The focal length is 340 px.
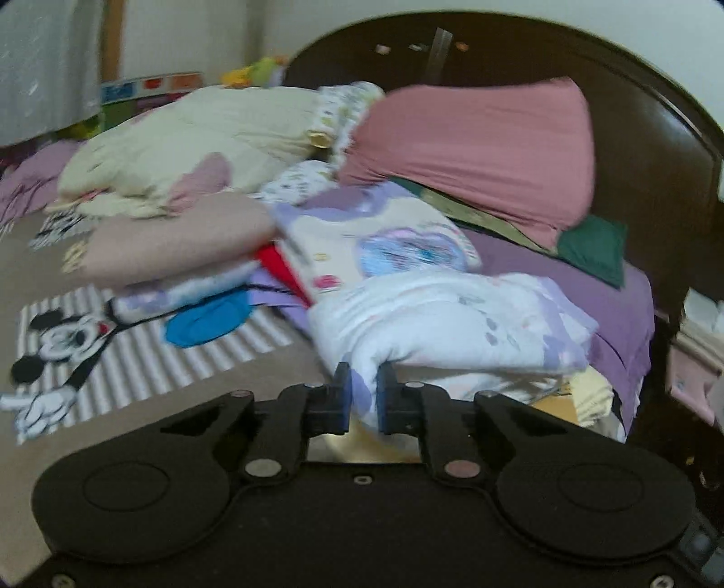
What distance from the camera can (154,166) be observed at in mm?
619

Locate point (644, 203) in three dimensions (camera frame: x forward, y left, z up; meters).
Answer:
(0.483, -0.560, 0.177)

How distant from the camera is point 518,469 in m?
0.055

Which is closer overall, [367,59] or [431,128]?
[431,128]

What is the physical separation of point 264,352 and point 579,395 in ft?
1.095

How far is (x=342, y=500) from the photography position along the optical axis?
2.07 inches

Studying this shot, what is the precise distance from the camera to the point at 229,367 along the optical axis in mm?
327

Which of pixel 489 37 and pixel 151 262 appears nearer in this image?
pixel 151 262

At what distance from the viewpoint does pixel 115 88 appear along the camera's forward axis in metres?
0.998

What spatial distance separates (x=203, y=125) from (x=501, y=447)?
87.2 centimetres

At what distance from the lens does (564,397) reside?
0.254 m

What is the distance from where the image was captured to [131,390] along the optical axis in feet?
0.903

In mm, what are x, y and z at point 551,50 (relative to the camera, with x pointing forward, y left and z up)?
(543, -438, 565)

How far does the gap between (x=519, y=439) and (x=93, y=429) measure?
0.349 metres

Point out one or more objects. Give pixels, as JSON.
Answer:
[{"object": "white floral garment", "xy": [453, 325]}, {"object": "dark headboard", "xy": [656, 135]}]

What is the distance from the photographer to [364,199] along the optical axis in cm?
44.8

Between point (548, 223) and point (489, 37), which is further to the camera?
point (489, 37)

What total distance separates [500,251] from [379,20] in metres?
0.932
